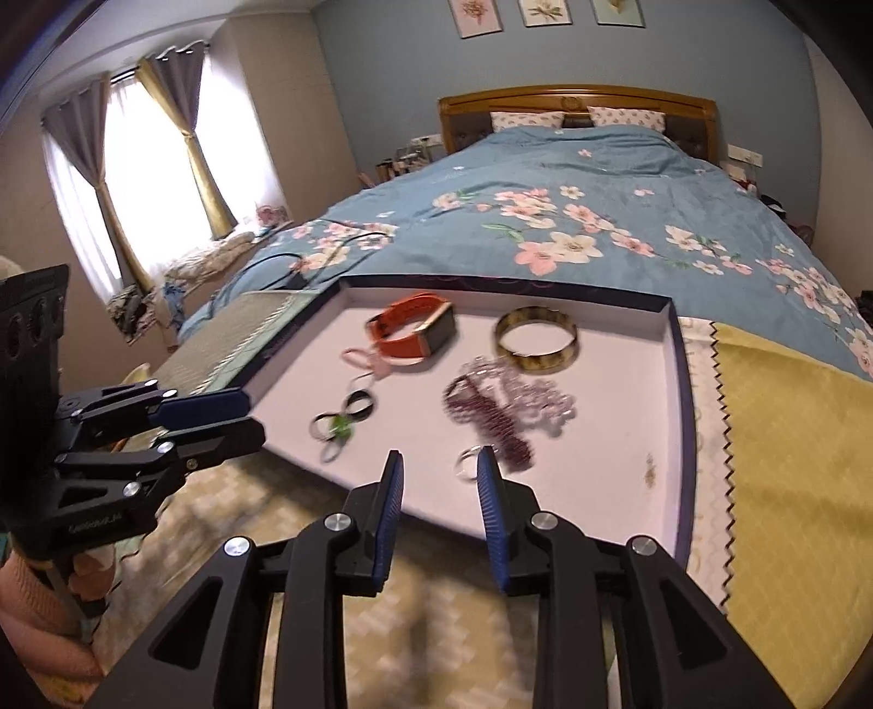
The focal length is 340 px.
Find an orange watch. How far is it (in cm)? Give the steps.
Pixel: (415, 333)
Edges: (372, 344), (453, 316)
Apparent size = √((453 − 372)² + (344 − 316)²) = 86 px
Real size ≈ 6.3 cm
Distance from the camera = focal length × real size ÷ apparent size = 340 × 6.3 ÷ 86 = 24.9 cm
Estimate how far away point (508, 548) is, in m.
0.073
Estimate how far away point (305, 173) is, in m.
2.083
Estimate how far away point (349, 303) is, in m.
0.328
